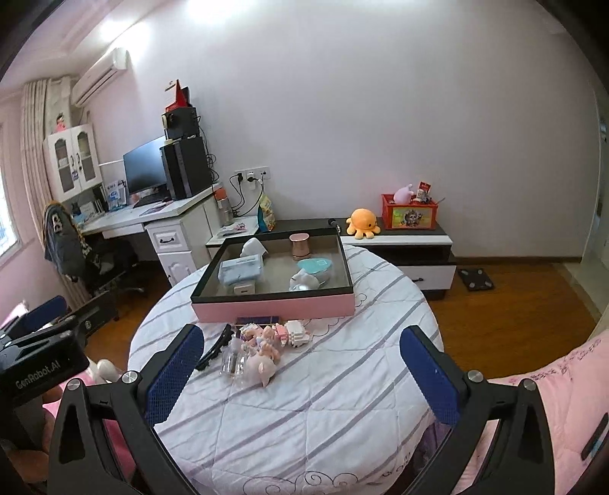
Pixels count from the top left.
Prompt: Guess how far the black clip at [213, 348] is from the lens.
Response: 0.33 meters

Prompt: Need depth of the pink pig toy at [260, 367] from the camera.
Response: 0.27 meters

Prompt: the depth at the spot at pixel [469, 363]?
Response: 0.87 meters

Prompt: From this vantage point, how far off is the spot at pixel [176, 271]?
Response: 1.34 meters

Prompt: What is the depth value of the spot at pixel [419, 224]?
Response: 1.27 meters

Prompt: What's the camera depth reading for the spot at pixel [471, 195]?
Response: 1.29 meters

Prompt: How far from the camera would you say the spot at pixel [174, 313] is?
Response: 0.42 meters

